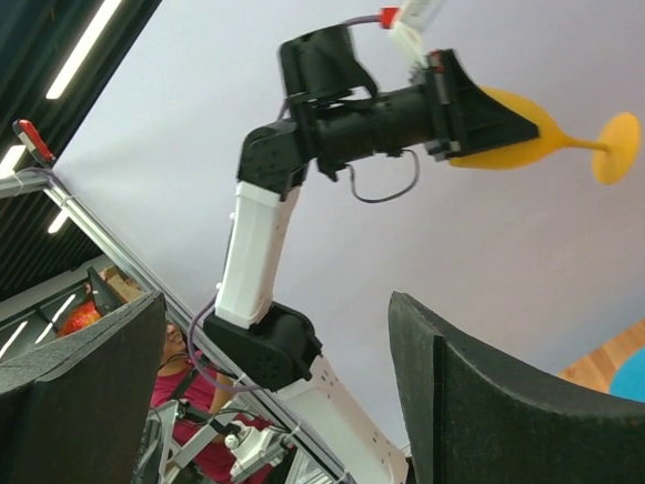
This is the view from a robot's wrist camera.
Question: How far from the camera would you say point (154, 250) is?
A: 19 in
B: 5 in
C: 10 in
D: 38 in
Answer: D: 38 in

Question: I'm wondering how far point (109, 74) is from point (474, 113).
A: 61 in
B: 124 in
C: 31 in
D: 249 in
Answer: B: 124 in

Question: Which is the more distant of point (474, 113) and point (526, 447)?
A: point (526, 447)
B: point (474, 113)
Answer: B: point (474, 113)

Question: Would you say point (454, 158) is behind point (525, 228), depth-wise, from the camera's view?
A: Yes
B: No
Answer: B: No

